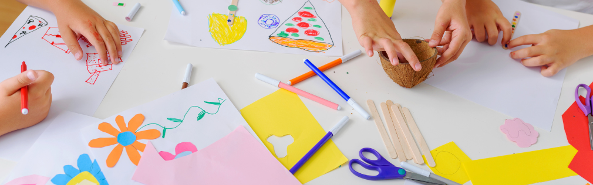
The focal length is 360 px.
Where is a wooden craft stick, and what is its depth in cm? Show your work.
Pixel: (400, 132)
Edge pixels: (387, 100), (410, 159)
Span in the image = √((410 − 387)² + (159 − 100)²) = 63 px
Actual span ≈ 9.0 cm
Depth = focal length × actual span ÷ span in the image = 360 × 9.0 ÷ 63 = 51.4 cm
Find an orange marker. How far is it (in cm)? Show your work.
Pixel: (324, 67)
Edge pixels: (287, 83), (360, 51)
Span in the image = √((360 − 287)² + (83 − 51)²) = 80 px
Actual span ≈ 13.3 cm
Depth = focal length × actual span ÷ span in the image = 360 × 13.3 ÷ 80 = 59.9 cm
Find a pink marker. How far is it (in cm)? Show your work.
Pixel: (297, 91)
Edge pixels: (255, 74), (341, 109)
Span in the image = √((341 − 255)² + (109 − 74)²) = 93 px
Actual span ≈ 14.2 cm
Depth = focal length × actual span ÷ span in the image = 360 × 14.2 ÷ 93 = 55.0 cm
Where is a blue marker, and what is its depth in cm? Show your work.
Pixel: (338, 89)
Edge pixels: (304, 60), (370, 117)
Span in the image = √((370 − 304)² + (117 − 60)²) = 87 px
Actual span ≈ 13.4 cm
Depth = focal length × actual span ÷ span in the image = 360 × 13.4 ÷ 87 = 55.4 cm
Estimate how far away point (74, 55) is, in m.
0.576
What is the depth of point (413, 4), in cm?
72.7
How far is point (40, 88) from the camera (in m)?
0.486
